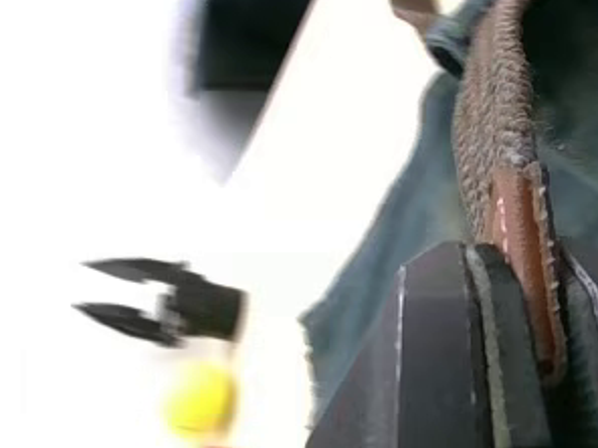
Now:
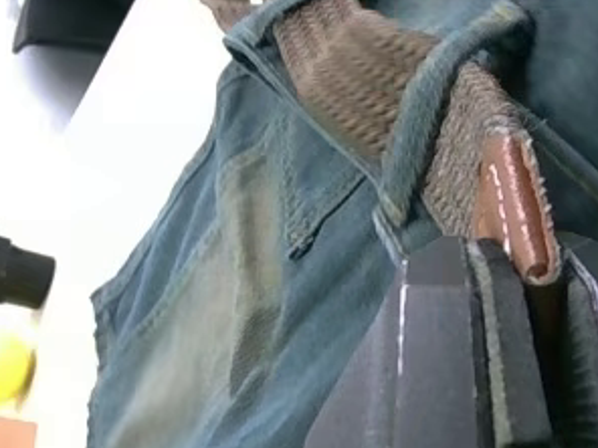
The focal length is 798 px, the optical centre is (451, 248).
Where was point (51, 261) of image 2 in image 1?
[240, 293]
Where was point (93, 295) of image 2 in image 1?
[302, 318]
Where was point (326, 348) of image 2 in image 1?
hidden
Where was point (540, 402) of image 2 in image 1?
on the gripper
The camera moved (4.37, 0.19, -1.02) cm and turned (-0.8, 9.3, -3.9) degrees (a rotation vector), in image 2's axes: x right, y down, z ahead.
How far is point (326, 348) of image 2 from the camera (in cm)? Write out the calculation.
Match in image 1: hidden, so can't triangulate
Estimated depth ≈ 26.5 cm
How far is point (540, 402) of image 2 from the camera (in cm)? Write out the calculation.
Match in image 1: it moves with the camera, so can't triangulate
Estimated depth ≈ 6.6 cm
